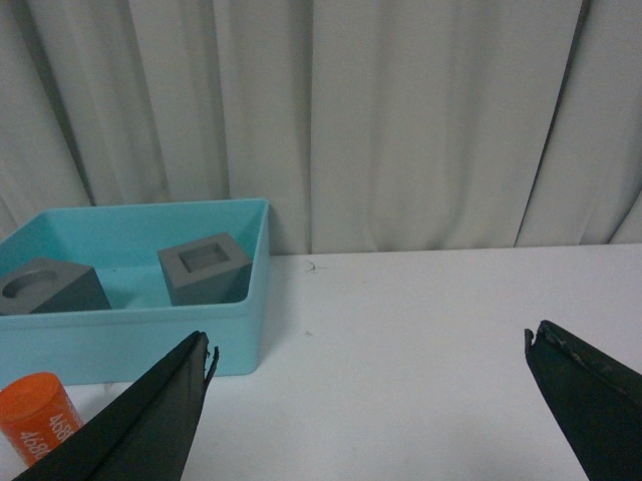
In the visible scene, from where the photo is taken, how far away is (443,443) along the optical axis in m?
0.358

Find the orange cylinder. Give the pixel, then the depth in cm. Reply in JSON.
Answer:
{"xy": [39, 419], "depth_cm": 30.1}

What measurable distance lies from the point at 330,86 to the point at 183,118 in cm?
18.9

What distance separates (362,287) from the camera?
55.4 centimetres

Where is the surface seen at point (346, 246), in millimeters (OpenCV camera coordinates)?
(39, 1, 623)

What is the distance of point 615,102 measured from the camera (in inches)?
19.43

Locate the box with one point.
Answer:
[130,341]

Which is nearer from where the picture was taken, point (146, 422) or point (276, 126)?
point (146, 422)

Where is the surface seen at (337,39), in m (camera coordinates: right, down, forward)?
(0.018, -0.233, 0.450)

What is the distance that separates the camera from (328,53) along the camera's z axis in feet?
1.502

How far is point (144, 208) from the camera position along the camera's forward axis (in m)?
0.561

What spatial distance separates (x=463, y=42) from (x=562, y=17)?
0.104m

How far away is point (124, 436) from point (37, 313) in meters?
0.427

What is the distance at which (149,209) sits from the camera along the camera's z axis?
0.562 meters

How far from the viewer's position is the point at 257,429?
1.221 feet

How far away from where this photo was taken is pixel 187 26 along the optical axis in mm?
448

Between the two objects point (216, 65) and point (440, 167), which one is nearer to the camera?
point (216, 65)

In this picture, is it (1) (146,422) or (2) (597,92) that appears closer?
(1) (146,422)

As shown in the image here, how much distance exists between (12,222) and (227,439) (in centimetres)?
48.4
